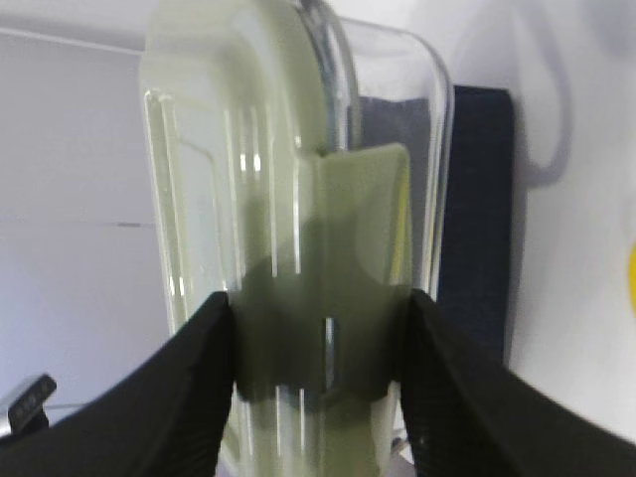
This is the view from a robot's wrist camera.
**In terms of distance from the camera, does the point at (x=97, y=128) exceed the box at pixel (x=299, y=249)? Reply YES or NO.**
YES

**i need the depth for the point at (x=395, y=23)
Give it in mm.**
The camera is separated from the point at (x=395, y=23) by 558 mm.

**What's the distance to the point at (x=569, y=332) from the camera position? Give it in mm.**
From the viewpoint of this photo, the point at (x=569, y=332) is 322 mm away.

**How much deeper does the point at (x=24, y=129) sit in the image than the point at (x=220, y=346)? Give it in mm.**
The distance from the camera to the point at (x=24, y=129) exceeds that to the point at (x=220, y=346) by 634 mm.

